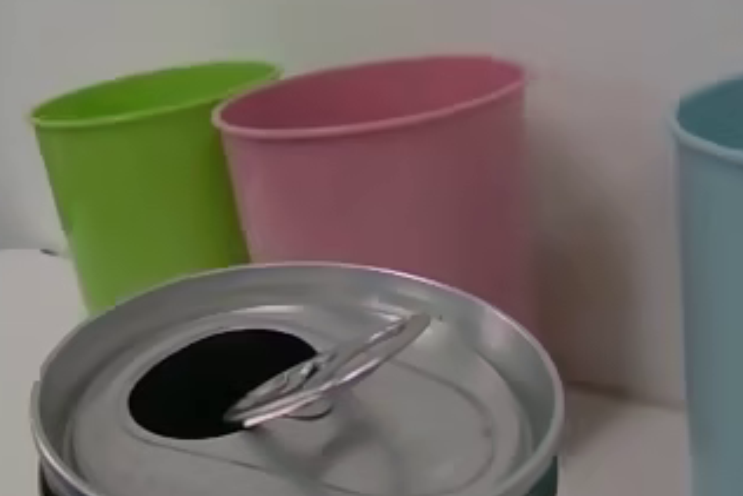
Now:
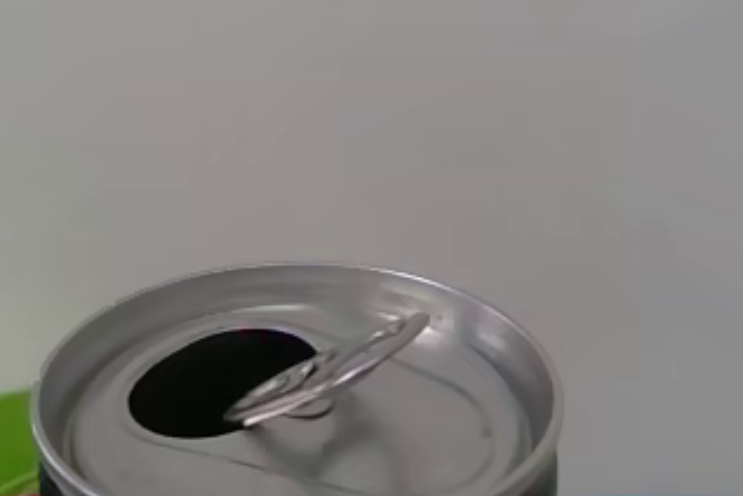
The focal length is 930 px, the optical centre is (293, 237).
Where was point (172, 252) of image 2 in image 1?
out of view
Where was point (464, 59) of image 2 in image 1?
out of view
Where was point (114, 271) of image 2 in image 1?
out of view
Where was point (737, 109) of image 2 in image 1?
out of view
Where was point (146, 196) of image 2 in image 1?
out of view
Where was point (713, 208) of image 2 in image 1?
out of view
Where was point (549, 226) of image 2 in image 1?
out of view
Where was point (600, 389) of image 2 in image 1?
out of view
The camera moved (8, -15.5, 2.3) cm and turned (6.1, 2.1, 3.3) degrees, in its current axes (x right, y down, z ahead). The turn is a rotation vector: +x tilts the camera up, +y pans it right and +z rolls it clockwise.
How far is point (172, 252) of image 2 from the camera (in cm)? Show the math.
Same point in image 1: out of view, so can't triangulate
Depth: about 56.5 cm
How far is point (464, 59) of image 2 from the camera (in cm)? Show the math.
Same point in image 1: out of view, so can't triangulate
Depth: about 40.4 cm
